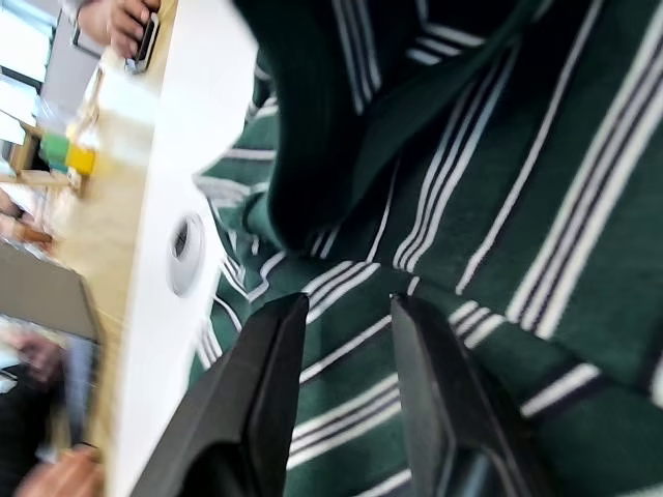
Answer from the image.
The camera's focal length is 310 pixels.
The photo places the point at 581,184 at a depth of 8 cm.
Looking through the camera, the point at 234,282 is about 17 cm away.
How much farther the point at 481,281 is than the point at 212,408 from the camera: 3 cm.
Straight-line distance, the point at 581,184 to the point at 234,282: 15 cm.
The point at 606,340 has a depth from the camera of 6 cm.
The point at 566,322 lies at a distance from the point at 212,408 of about 8 cm.
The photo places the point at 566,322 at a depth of 7 cm.
